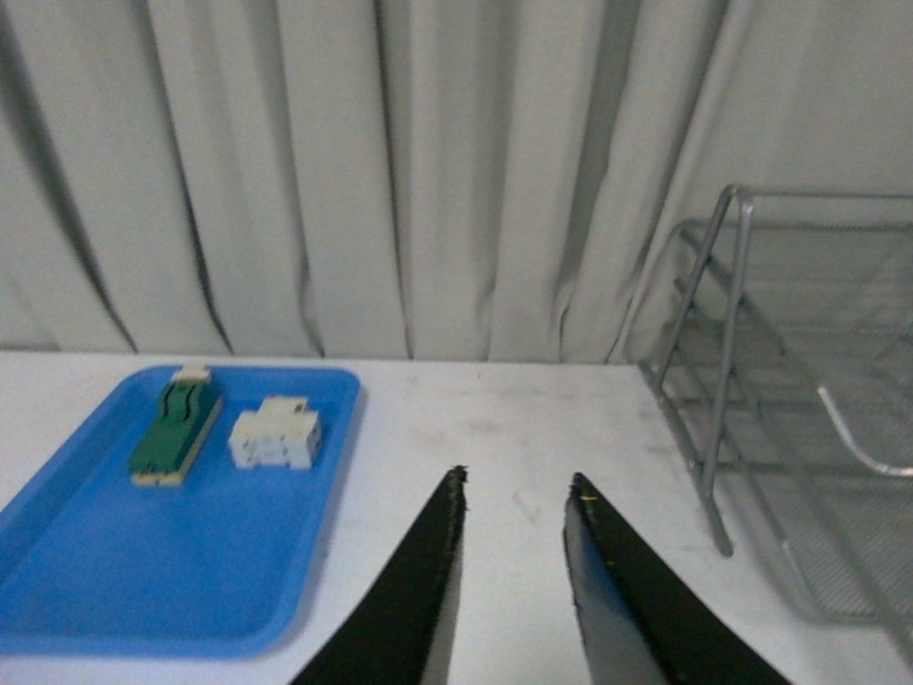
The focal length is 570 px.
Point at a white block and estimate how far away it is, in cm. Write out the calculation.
Position in the image: (277, 433)
Endpoints: (231, 432), (320, 432)
Apparent size = 320 - 231 = 89 px
Actual size ≈ 8.1 cm
Distance from the camera = focal length · actual size / apparent size = 570 · 8.1 / 89 = 51.9 cm
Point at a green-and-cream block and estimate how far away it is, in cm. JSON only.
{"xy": [173, 427], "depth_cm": 54.5}
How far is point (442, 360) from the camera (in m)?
0.693
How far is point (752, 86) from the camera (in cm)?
49.3
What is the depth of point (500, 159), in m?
0.542
